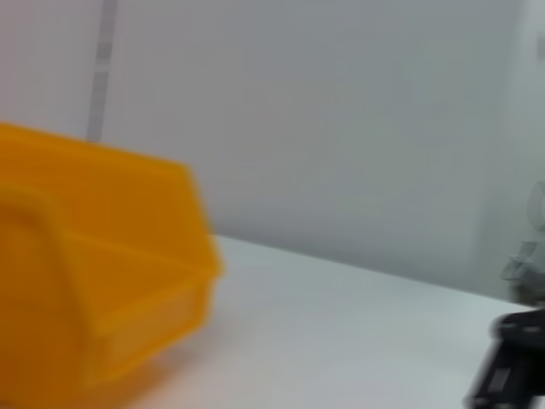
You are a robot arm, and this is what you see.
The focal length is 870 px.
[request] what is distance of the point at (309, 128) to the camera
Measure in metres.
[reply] Looks like 0.844 m.
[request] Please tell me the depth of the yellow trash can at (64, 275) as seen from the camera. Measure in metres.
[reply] The camera is 0.423 m from the yellow trash can at (64, 275).
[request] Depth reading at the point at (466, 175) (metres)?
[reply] Somewhere near 0.818 m.
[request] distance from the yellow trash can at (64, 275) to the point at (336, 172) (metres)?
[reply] Approximately 0.456 m.
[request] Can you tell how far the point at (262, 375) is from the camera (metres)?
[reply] I'd say 0.547 m.
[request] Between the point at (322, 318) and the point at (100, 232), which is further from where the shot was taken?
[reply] The point at (322, 318) is further away.
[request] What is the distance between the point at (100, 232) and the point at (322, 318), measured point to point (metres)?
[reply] Straight line: 0.191 m.
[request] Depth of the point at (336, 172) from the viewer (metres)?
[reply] It's roughly 0.845 m from the lens.
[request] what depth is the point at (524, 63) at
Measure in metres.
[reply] Depth: 2.296 m.
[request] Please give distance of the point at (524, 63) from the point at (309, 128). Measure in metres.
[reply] Approximately 1.614 m.
